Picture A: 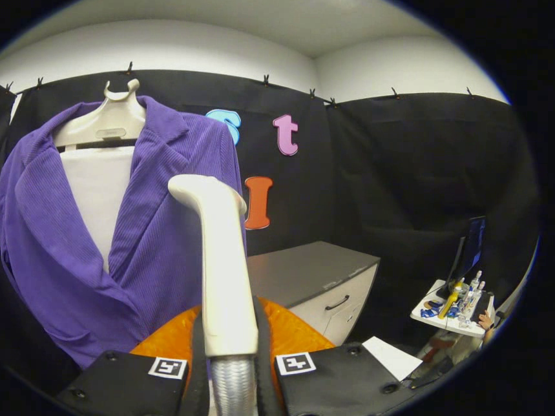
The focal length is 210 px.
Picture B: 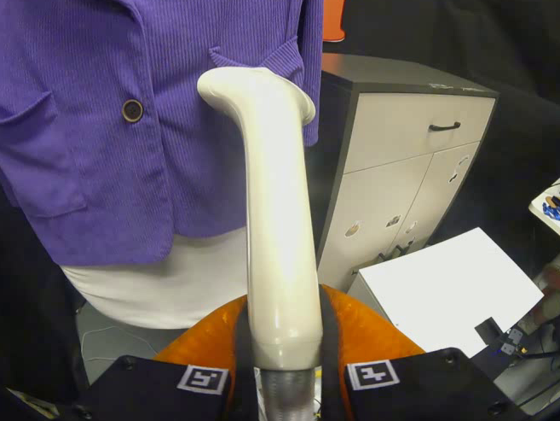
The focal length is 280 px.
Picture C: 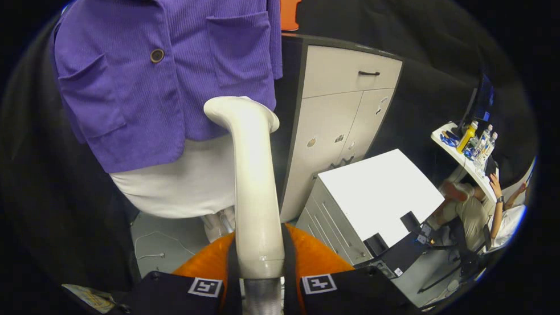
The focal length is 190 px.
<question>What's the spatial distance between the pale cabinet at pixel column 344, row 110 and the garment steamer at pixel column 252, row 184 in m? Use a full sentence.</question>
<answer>The distance from the pale cabinet at pixel column 344, row 110 to the garment steamer at pixel column 252, row 184 is 0.534 m.</answer>
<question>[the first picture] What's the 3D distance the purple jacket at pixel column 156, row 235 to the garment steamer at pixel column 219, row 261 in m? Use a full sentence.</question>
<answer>A string stretched from the purple jacket at pixel column 156, row 235 to the garment steamer at pixel column 219, row 261 would measure 0.202 m.</answer>
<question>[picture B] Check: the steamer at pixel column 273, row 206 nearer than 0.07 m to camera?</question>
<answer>No</answer>
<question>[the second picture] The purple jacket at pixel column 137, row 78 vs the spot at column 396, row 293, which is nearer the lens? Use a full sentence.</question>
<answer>In the depth comparison of the purple jacket at pixel column 137, row 78 and the spot at column 396, row 293, the closer one is the purple jacket at pixel column 137, row 78.</answer>
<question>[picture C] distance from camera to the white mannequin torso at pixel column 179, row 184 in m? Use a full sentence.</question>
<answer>The distance between the camera and the white mannequin torso at pixel column 179, row 184 comes out to 0.369 m.</answer>
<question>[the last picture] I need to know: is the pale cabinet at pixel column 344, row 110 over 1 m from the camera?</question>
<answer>No</answer>
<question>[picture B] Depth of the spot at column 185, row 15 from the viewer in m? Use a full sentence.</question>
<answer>The distance between the camera and the spot at column 185, row 15 comes out to 0.193 m.</answer>
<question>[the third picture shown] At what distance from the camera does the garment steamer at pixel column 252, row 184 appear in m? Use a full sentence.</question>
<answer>The depth of the garment steamer at pixel column 252, row 184 is 0.126 m.</answer>
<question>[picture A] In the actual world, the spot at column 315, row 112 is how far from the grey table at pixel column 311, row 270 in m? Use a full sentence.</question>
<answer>From the spot at column 315, row 112 to the grey table at pixel column 311, row 270 it is 1.400 m.</answer>
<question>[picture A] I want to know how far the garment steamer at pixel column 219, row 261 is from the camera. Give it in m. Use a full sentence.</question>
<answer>From where the picture was taken, the garment steamer at pixel column 219, row 261 is about 0.121 m away.</answer>
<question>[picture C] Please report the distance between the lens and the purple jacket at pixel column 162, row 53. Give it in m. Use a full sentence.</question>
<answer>Measured from the camera, the purple jacket at pixel column 162, row 53 is 0.194 m away.</answer>
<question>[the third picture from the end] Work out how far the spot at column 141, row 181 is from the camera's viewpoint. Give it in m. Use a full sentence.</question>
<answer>The z-distance from the camera to the spot at column 141, row 181 is 0.252 m.</answer>
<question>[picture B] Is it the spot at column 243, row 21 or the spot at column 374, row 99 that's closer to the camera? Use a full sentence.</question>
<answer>Depth-wise, of the spot at column 243, row 21 and the spot at column 374, row 99, the nearer is the spot at column 243, row 21.</answer>
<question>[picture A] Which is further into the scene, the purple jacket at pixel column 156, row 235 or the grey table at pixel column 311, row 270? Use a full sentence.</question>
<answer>Of the two, the purple jacket at pixel column 156, row 235 and the grey table at pixel column 311, row 270, the farther is the grey table.</answer>
